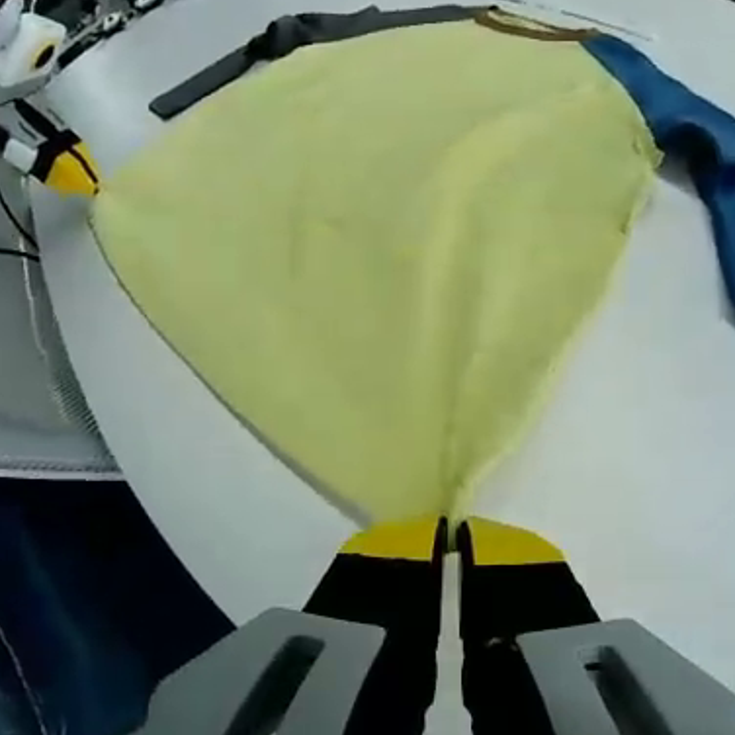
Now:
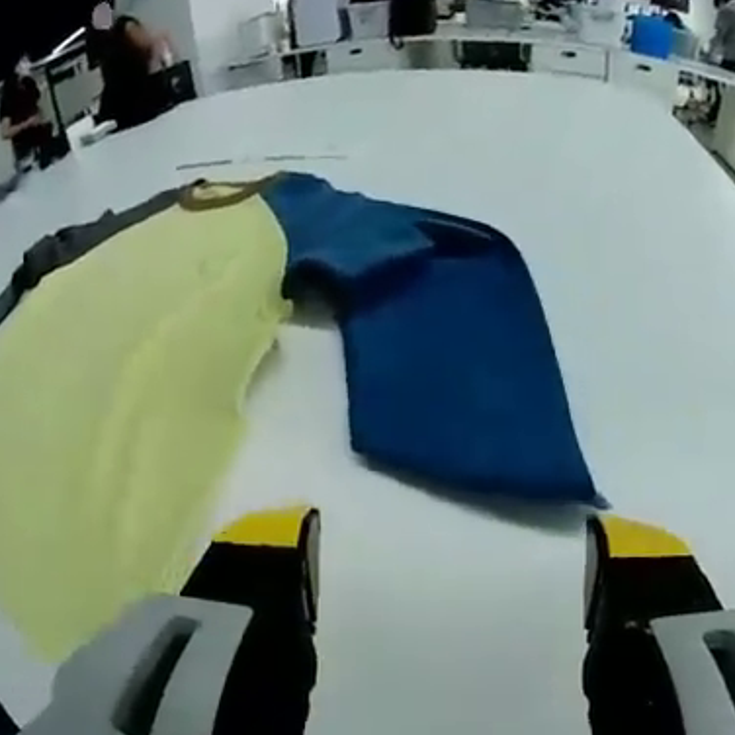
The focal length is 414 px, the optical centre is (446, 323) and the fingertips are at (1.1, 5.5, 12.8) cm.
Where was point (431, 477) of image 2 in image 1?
out of view
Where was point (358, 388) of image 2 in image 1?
[734, 257]
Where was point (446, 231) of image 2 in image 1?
out of view
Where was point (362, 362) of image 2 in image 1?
[734, 236]
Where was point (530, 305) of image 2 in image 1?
out of view
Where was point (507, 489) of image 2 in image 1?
out of view
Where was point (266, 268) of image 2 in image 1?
[621, 112]
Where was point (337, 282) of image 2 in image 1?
[716, 156]
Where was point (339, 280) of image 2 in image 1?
[718, 155]
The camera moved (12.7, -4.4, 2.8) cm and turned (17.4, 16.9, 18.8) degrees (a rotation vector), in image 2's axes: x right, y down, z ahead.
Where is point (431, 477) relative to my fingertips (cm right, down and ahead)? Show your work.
Match in image 1: out of view, so can't triangulate
Depth by eye ≈ 16.6 cm
Right of the camera ≈ -0.7 cm
Down from the camera ≈ 6.5 cm
Offset = (right, down, depth) - fingertips = (-0.7, 6.5, 16.6) - (1.1, 5.5, 12.8) = (-1.8, 1.0, 3.8) cm
Between the fingers? no
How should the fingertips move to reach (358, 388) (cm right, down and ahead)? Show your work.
Match in image 1: (734, 257)
Lens distortion: too large to triangulate
Depth by eye ≈ 19.4 cm
Right of the camera = (x - centre x) × depth / focal length = (358 - 446) × 19.4 / 414 = -4.1 cm
Down from the camera = (y - centre y) × depth / focal length = (388 - 323) × 19.4 / 414 = 3.0 cm
Offset = (right, down, depth) - fingertips = (-4.1, 3.0, 19.4) - (1.1, 5.5, 12.8) = (-5.2, -2.5, 6.6) cm
Between the fingers? no
